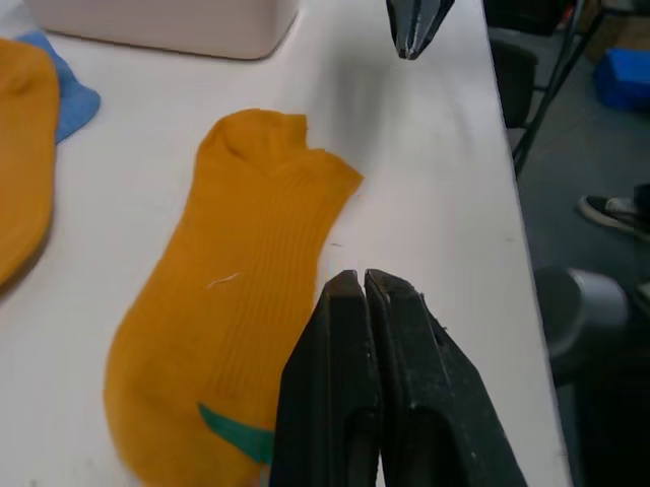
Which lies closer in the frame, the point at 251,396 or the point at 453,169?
the point at 251,396

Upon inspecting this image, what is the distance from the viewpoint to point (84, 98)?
27.6cm

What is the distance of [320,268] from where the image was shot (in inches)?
7.69

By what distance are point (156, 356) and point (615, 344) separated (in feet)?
1.066

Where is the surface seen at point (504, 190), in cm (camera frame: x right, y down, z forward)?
(11.0, -3.2, 24.2)

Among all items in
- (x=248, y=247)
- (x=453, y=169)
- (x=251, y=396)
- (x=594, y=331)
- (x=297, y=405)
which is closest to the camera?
(x=297, y=405)

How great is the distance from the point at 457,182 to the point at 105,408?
0.214 meters

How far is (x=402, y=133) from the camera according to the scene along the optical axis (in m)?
0.272

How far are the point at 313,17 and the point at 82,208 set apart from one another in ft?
0.947

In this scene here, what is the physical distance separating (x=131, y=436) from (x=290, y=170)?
0.150 meters

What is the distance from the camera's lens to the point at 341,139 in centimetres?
26.4

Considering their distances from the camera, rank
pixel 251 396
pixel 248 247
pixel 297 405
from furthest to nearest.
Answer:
1. pixel 248 247
2. pixel 251 396
3. pixel 297 405

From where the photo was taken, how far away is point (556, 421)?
158mm

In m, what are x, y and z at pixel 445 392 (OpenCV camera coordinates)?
(0.018, 0.022, 0.059)

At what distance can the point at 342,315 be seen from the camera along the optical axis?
0.072m

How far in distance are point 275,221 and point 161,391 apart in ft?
0.311

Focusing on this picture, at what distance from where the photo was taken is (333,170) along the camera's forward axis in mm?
235

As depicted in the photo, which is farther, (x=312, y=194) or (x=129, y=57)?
(x=129, y=57)

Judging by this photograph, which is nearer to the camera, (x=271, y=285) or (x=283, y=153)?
(x=271, y=285)

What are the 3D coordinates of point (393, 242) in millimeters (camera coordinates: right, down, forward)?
(36, 0, 209)

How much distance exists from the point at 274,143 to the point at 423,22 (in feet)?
0.376

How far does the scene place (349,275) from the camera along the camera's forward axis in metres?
0.092

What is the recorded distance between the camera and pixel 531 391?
165 mm
